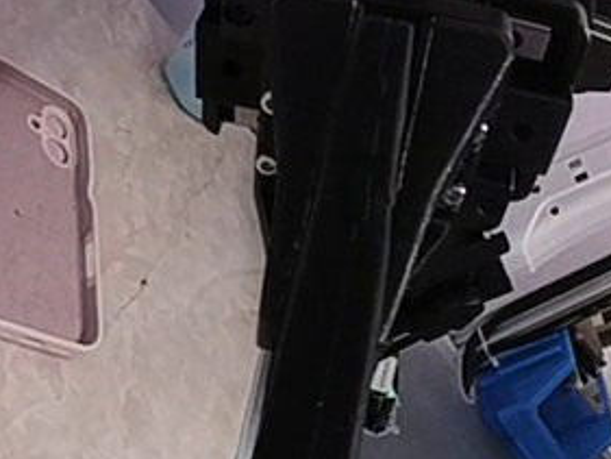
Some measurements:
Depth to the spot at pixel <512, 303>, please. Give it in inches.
31.4in.
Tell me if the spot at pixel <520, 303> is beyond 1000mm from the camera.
No.
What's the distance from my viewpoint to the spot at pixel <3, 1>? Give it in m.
0.404m.
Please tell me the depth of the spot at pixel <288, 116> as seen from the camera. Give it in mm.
160mm.
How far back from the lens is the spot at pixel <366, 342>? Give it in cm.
9.5cm.
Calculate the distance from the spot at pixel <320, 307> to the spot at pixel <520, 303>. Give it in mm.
735mm.
